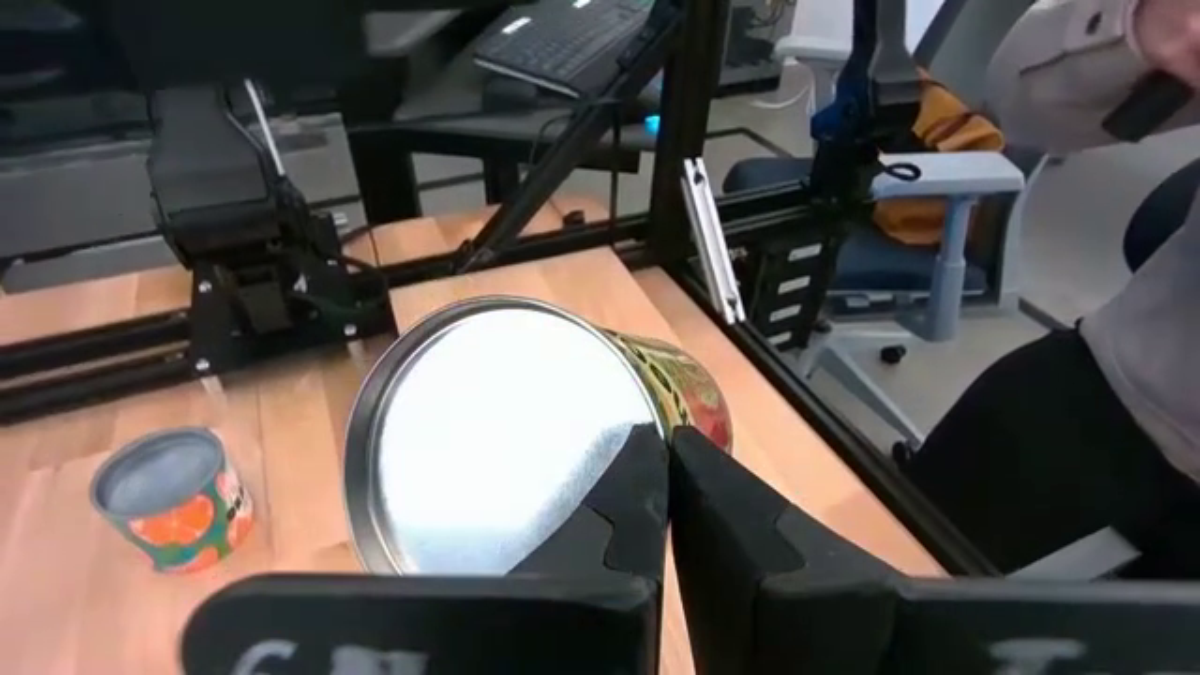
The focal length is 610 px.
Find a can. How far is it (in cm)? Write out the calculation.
Position in the image: (169, 490)
Endpoints: (128, 445), (234, 551)
Size in pixels = sqrt((234 - 128)**2 + (551 - 445)**2) = 150 px
True size ~ 8.5 cm
Depth = focal length * true size / size in pixels = 610 * 8.5 / 150 = 34.6 cm
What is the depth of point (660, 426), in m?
0.110
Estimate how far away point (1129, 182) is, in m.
2.557
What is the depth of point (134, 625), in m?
0.328
